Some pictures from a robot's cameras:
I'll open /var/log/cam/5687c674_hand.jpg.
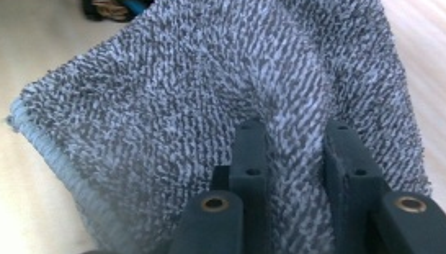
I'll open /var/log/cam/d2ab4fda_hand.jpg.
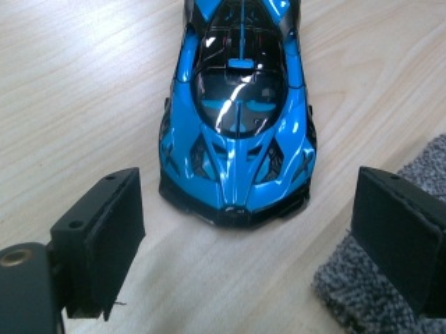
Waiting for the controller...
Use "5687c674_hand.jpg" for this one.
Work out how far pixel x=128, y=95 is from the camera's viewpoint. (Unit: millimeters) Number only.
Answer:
95
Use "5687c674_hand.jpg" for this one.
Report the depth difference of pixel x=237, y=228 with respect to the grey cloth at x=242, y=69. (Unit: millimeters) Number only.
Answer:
-32
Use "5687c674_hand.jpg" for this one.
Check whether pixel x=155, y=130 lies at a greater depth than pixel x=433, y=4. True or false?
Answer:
false
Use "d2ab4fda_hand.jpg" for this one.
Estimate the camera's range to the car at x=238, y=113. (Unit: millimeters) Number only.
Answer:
129
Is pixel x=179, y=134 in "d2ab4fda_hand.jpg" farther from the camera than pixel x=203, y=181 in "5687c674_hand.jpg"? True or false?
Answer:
true
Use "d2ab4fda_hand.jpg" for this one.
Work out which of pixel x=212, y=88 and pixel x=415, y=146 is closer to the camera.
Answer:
pixel x=212, y=88
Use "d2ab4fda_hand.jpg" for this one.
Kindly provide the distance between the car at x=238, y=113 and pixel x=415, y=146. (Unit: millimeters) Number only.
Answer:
101
